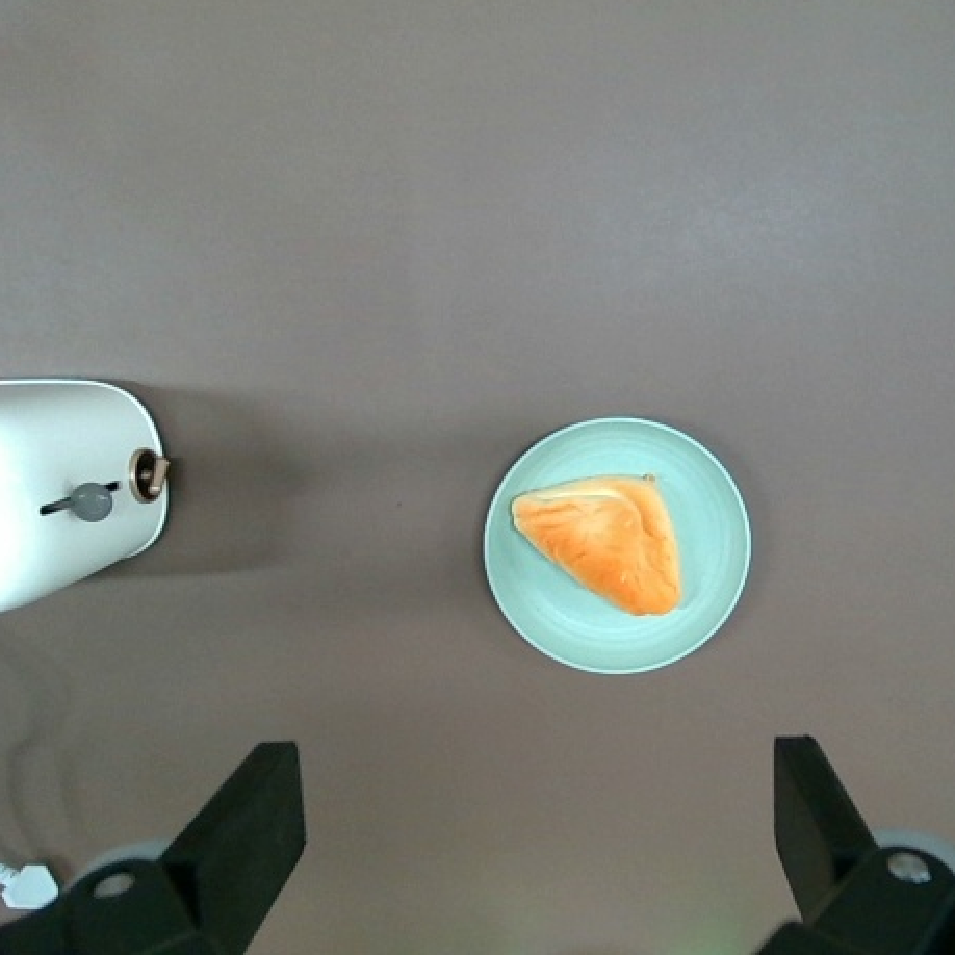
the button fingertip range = 44.7cm.
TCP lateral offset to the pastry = Right 1.5cm.
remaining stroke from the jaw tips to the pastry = 41.5cm.
